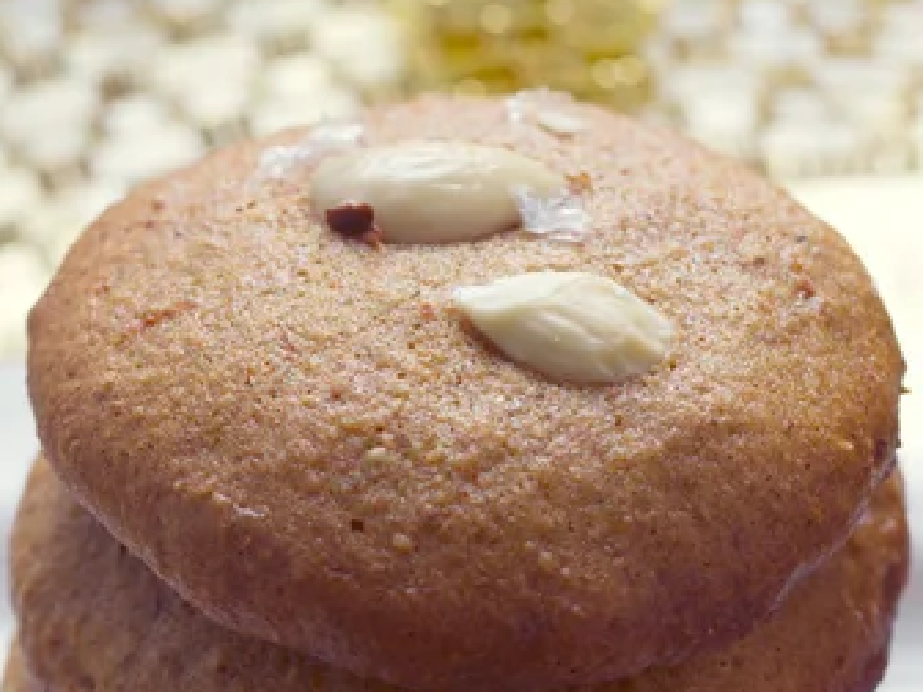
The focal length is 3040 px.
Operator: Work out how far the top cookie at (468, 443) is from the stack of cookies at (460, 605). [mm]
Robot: 13 mm.
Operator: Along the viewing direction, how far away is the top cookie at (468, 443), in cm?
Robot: 23.4 cm.
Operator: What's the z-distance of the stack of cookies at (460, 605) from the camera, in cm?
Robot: 22.7 cm.
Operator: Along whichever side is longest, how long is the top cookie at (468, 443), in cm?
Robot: 6.7 cm.
